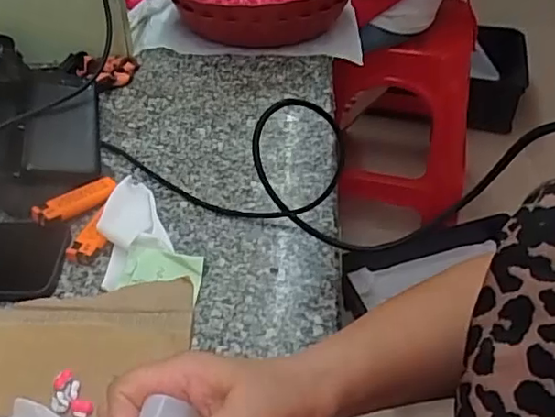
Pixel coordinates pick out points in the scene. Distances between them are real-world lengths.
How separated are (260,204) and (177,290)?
123 mm

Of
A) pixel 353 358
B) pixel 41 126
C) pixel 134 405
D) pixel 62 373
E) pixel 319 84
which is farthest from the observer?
pixel 319 84

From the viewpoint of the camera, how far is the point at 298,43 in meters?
0.755

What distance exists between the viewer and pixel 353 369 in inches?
13.78

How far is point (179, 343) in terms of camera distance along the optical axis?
436 mm

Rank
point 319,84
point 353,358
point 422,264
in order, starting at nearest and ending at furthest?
point 353,358 → point 319,84 → point 422,264

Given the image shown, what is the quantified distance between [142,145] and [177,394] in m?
0.359

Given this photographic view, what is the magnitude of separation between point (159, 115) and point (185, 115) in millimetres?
30

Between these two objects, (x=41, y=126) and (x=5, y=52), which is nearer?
(x=41, y=126)

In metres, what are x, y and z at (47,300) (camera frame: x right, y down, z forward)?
(-0.182, 0.072, 0.453)

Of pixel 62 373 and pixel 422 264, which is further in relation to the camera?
pixel 422 264

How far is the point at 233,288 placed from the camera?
1.558ft

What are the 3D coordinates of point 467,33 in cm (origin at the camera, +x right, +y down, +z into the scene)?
(42.4, -39.6, 133.7)

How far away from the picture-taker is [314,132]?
626 mm

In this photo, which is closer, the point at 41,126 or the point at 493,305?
the point at 493,305

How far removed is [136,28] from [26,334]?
1.579ft

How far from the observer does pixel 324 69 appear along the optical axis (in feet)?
2.366

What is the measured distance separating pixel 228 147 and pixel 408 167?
1297mm

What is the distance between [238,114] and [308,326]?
28.4cm

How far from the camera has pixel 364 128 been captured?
1.780 m

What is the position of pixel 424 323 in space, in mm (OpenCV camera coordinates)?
(93, 73, 389)

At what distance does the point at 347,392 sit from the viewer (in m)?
0.345

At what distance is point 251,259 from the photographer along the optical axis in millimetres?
498
